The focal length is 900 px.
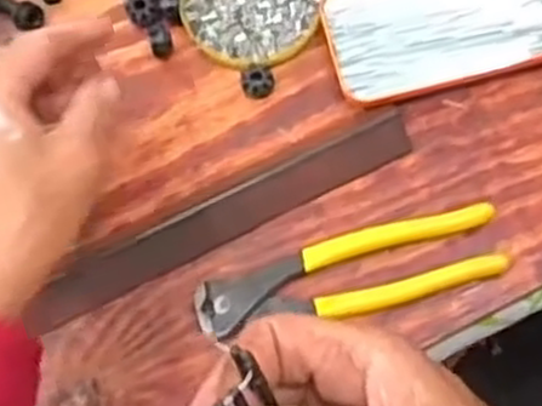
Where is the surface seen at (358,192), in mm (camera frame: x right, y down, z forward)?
(50, -6, 514)

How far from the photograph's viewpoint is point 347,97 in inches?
20.53

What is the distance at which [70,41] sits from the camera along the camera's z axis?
0.455 meters

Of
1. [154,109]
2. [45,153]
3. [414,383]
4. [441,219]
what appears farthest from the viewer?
[154,109]

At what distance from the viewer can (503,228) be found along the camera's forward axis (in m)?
0.490

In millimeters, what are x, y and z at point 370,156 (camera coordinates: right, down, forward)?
(57, -27, 517)

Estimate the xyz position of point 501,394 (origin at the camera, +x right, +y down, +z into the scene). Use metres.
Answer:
(0.298, 0.250, 1.141)

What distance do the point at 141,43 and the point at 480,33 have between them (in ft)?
0.667

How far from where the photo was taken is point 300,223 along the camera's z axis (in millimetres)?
511

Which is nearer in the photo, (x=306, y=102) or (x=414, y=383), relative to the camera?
(x=414, y=383)

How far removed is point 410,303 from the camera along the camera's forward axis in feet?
1.566

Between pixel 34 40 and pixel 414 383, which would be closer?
pixel 414 383

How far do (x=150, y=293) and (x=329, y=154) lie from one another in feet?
0.413

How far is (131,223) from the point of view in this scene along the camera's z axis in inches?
20.50

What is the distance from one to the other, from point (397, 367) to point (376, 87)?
0.782ft

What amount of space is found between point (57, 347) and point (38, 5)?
21.3 centimetres

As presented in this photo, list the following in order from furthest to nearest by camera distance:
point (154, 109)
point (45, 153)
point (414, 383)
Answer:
point (154, 109) > point (45, 153) > point (414, 383)

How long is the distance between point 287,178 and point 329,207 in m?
0.029

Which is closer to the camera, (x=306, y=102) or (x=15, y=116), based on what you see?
(x=15, y=116)

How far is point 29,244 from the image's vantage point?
1.294 feet

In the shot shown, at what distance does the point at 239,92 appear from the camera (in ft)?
1.769

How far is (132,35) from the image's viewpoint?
0.558 metres

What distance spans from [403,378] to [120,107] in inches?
11.53
